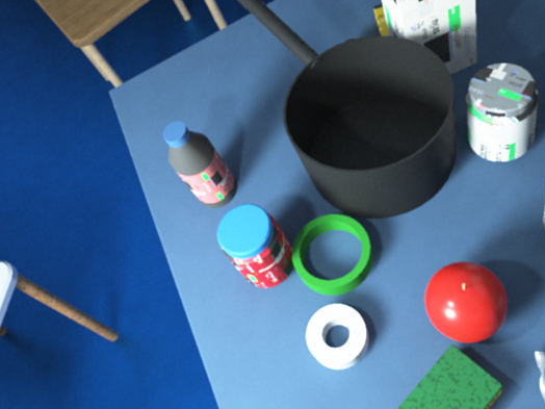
**Question:** In terms of distance from the camera, by what margin does the surface at (318, 90) exceed the jar at (256, 246)?
**Answer:** The gap is 12.4 centimetres.

**Question:** Give me the depth of the surface at (397, 26).
**Answer:** It's roughly 72.5 centimetres from the lens.

**Question:** What distance is the surface at (225, 394) from the camera at?
**Answer:** Depth: 68.3 centimetres.

**Question:** Estimate how far from the lens the bottle at (200, 165) is.
**Answer:** Somewhere near 72.8 centimetres.

**Question:** Which is more close to camera, the surface at (16, 206) or the surface at (396, 3)?
**Answer:** The surface at (396, 3) is the nearer one.

**Question:** The surface at (257, 260) is how far from the camera?
**Answer:** I'd estimate 66.0 centimetres.

**Question:** Distance of the surface at (30, 138) from the lens?
**Answer:** 217.2 centimetres, roughly.

**Question:** how far the jar at (256, 246) from the bottle at (200, 165)
**Answer:** About 14.3 centimetres apart.

